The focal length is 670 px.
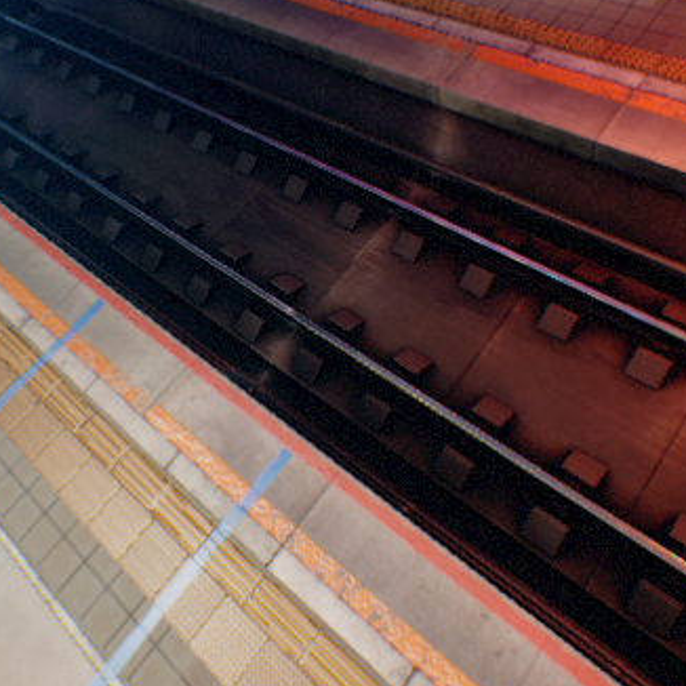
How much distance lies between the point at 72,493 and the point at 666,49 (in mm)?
8163

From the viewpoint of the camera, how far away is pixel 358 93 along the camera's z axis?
30.7ft

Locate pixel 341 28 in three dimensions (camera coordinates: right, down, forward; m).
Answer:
(-0.03, -4.53, 9.19)

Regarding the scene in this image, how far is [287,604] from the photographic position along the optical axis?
5841 mm

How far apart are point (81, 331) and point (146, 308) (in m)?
0.98

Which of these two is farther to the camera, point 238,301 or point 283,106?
point 283,106

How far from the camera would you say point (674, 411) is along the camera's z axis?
7269mm

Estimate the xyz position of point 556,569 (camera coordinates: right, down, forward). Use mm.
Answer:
(1931, 2035, 6828)

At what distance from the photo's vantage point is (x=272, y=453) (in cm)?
648

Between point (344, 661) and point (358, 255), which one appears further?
point (358, 255)

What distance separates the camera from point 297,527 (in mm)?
6130

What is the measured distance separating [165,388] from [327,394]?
1.95 m

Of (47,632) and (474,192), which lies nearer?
(47,632)

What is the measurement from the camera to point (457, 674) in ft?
17.9

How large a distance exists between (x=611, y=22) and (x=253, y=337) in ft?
19.4

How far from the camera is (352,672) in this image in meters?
5.55

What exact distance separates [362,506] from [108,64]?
30.7 feet

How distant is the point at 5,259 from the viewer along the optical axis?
8301 millimetres

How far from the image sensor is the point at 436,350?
8024mm

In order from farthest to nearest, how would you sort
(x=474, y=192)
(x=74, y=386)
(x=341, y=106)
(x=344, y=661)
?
(x=341, y=106) → (x=474, y=192) → (x=74, y=386) → (x=344, y=661)

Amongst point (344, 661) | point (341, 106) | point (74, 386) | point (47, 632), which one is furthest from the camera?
point (341, 106)

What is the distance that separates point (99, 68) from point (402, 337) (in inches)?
316

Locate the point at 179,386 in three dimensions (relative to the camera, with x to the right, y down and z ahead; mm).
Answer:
(-1724, 416, 6983)
